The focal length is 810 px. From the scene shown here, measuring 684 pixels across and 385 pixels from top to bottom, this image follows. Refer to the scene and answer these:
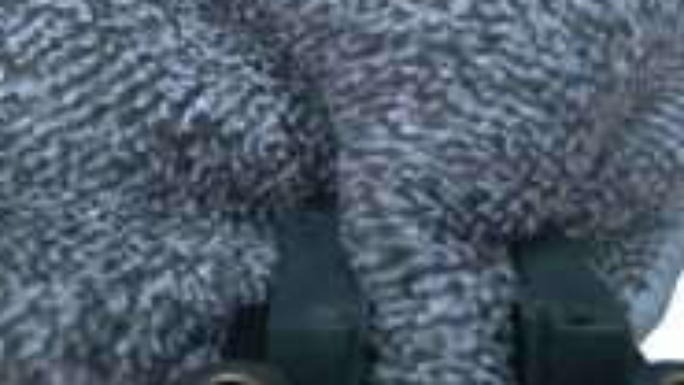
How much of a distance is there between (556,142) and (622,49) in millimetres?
14

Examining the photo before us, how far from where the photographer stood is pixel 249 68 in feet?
0.306

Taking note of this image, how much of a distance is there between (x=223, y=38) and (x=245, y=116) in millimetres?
10

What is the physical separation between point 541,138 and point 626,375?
25 mm

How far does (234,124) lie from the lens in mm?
90

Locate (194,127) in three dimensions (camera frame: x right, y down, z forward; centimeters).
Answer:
(-1.6, -0.7, 9.0)

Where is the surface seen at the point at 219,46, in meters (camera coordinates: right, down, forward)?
(-0.014, -0.017, 0.094)

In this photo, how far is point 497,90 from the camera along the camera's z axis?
0.083 m

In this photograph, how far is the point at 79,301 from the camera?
0.086 m

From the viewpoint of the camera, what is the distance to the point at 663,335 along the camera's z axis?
19.1 cm

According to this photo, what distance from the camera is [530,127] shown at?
0.273 ft

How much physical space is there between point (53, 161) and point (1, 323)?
0.062ft

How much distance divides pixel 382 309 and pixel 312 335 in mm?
11

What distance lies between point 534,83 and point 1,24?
58 millimetres

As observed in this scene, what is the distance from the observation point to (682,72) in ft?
0.331

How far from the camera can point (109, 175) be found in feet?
0.301

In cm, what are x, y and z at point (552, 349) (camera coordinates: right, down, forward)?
(1.9, 1.4, 7.3)

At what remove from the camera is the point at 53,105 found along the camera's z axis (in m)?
0.090
